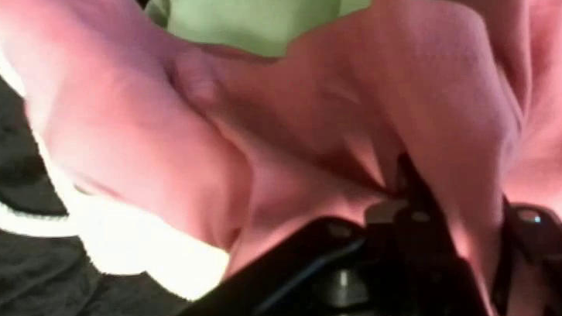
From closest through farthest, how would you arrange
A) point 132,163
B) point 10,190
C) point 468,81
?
point 468,81, point 132,163, point 10,190

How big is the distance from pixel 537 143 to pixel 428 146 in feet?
0.128

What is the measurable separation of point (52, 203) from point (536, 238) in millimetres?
355

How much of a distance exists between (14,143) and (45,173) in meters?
0.029

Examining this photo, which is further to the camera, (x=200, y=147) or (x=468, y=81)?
(x=200, y=147)

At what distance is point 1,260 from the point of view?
0.438m

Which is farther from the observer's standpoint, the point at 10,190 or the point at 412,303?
the point at 10,190

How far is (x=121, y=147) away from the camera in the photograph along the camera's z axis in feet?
0.512

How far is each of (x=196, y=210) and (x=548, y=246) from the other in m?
0.090

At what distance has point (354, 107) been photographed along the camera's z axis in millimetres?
154

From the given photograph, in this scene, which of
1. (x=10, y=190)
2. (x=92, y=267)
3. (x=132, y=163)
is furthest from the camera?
(x=92, y=267)

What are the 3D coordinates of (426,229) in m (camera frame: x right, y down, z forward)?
(0.031, 0.015, 0.121)

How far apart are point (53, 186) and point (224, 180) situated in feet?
0.878

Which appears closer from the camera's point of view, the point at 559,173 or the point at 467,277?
the point at 467,277

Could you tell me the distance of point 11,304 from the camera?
1.563 ft

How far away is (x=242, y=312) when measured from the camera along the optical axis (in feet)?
0.323

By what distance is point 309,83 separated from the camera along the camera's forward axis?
159 millimetres

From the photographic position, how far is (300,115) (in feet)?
0.524

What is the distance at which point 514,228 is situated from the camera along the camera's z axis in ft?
0.405

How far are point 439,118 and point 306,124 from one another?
3.9 cm

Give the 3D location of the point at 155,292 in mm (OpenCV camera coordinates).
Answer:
(-104, 112, 503)

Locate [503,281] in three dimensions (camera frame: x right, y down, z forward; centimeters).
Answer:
(5.2, 2.9, 12.9)

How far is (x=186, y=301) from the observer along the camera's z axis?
20.55 inches
